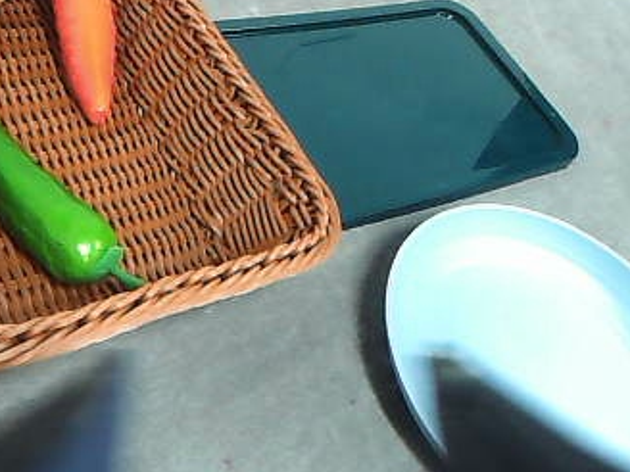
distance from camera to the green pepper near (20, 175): 377 millimetres
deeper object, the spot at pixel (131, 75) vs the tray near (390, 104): the tray near (390, 104)
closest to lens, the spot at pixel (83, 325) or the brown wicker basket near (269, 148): the spot at pixel (83, 325)
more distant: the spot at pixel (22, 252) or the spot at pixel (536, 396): the spot at pixel (536, 396)
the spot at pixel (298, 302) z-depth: 448 millimetres
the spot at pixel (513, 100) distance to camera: 621 millimetres
